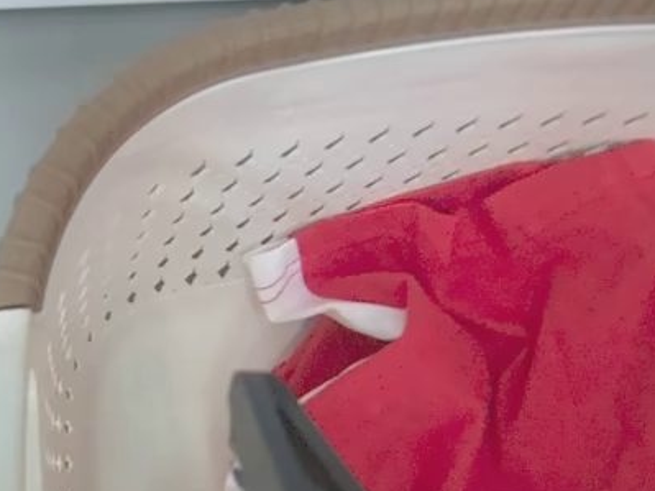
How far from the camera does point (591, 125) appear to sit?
26.1 cm

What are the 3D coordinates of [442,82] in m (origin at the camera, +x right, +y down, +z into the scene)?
(0.027, -0.041, 0.221)

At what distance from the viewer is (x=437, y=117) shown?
0.773 feet

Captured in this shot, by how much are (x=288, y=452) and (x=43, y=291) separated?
89 mm

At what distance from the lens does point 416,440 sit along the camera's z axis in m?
0.255

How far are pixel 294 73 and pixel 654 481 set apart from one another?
149 mm

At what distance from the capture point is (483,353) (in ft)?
0.886

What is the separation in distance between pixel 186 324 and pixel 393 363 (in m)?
0.077

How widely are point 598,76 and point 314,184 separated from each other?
77mm

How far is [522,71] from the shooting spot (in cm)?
22.6

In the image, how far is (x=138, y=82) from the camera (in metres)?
0.177

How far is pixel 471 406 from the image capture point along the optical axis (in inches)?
10.03

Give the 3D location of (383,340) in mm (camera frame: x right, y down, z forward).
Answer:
(17, 32, 282)

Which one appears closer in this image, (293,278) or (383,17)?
(383,17)

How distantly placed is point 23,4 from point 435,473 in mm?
207

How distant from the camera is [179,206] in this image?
0.229m

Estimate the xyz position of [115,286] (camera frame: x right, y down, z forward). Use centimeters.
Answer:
(-6.6, 1.3, 24.8)

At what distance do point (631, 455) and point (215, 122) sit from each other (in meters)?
0.149

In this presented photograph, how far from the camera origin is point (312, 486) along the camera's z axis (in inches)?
3.17
